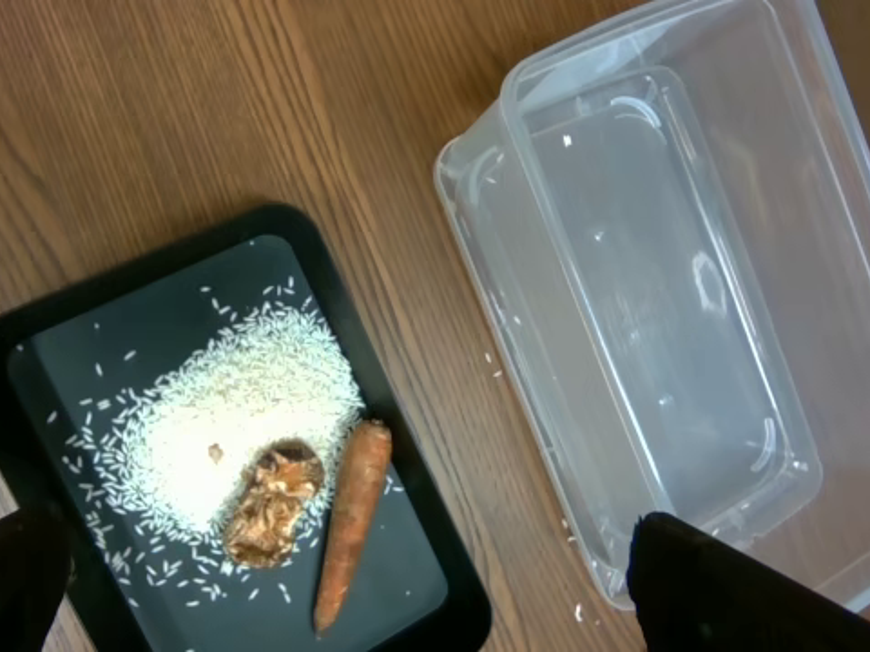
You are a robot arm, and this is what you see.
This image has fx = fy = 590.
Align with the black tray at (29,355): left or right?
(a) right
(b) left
b
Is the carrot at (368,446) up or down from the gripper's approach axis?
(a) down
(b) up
a
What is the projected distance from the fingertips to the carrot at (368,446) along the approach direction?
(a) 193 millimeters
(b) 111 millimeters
a
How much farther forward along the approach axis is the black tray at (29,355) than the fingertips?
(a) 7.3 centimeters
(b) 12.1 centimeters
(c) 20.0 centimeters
c
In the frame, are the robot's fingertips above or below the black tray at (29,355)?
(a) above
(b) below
b
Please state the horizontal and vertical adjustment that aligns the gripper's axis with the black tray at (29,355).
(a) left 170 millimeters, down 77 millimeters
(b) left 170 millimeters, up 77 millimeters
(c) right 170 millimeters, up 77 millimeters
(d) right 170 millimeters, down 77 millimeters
a
